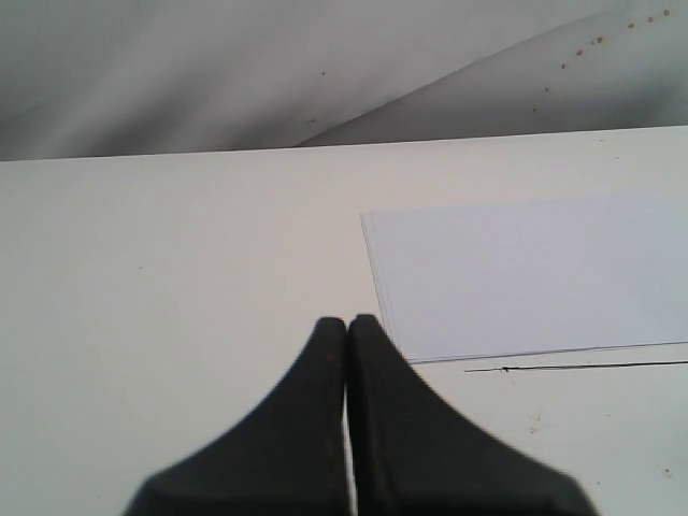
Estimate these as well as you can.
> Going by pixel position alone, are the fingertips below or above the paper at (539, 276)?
below
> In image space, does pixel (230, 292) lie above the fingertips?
yes
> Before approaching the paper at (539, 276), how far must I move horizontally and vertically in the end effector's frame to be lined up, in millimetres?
right by 164 mm and down by 118 mm
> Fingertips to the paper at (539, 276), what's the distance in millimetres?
365 mm
